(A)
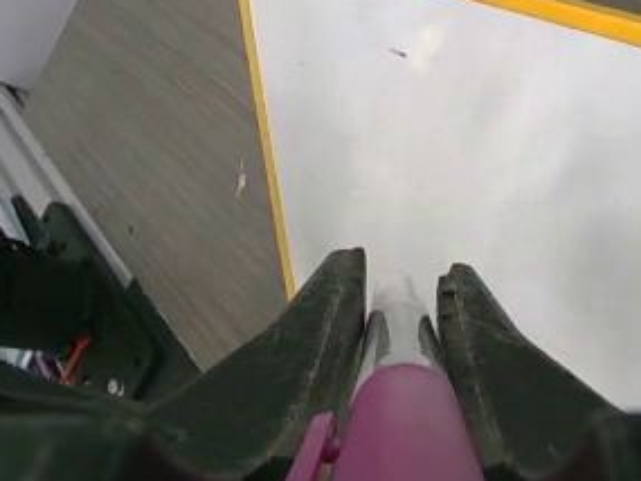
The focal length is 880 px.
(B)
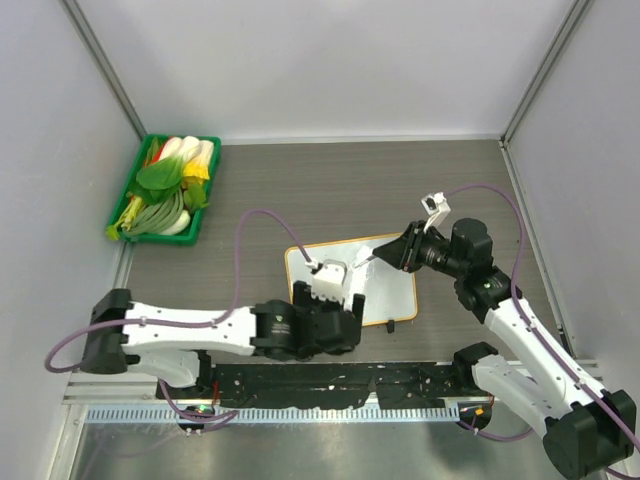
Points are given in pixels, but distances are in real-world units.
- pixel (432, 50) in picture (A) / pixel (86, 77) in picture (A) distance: 0.506 m
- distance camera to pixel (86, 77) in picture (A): 0.700 m
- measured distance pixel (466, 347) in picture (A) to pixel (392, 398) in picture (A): 0.019 m
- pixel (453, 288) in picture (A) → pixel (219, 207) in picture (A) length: 0.423 m
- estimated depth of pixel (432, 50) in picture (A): 0.247 m
